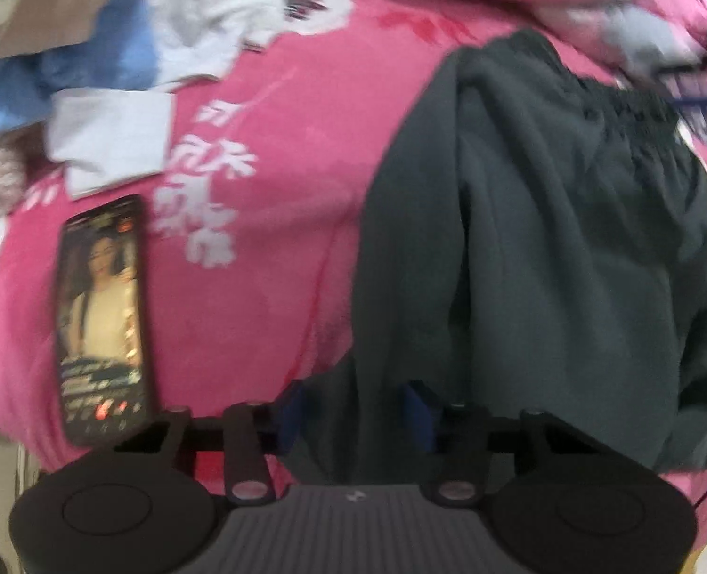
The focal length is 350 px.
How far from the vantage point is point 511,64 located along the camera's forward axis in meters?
0.227

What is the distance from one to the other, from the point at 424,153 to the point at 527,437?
0.154 metres

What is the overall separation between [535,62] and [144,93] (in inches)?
13.25

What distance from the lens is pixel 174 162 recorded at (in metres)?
0.216

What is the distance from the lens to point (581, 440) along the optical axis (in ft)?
0.222

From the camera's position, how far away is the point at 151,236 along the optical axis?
196 millimetres

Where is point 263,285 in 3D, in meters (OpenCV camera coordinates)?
(-0.050, -0.001, 0.190)

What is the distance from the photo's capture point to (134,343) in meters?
0.168

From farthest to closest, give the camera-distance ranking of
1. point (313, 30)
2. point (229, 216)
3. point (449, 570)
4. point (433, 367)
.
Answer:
point (313, 30) → point (229, 216) → point (433, 367) → point (449, 570)

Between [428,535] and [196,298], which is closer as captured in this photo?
[428,535]

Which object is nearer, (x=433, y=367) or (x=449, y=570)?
(x=449, y=570)

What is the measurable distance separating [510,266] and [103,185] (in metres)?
0.270

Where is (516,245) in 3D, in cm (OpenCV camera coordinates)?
(9.2, -2.4, 18.1)

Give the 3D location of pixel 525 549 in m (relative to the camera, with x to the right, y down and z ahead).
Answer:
(0.027, 0.041, 0.038)

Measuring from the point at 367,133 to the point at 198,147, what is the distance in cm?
12.2

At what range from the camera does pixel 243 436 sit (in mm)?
78

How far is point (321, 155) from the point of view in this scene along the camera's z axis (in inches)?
8.53

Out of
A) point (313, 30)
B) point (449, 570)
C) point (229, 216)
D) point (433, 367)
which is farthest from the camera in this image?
point (313, 30)

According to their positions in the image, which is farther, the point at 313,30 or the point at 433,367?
the point at 313,30

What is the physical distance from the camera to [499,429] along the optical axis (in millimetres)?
81

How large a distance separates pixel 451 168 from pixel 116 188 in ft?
0.736

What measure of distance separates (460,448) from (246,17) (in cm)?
36.5

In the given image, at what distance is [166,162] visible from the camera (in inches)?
8.48
